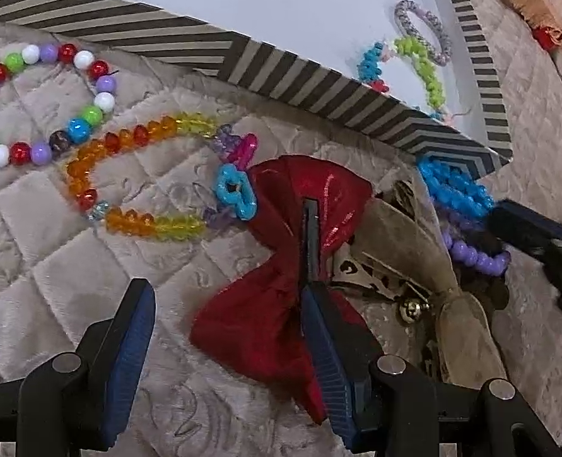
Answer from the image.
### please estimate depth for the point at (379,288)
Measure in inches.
6.8

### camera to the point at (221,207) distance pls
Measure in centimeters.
15.0

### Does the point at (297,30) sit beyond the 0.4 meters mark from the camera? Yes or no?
No

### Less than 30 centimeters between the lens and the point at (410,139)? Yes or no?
Yes

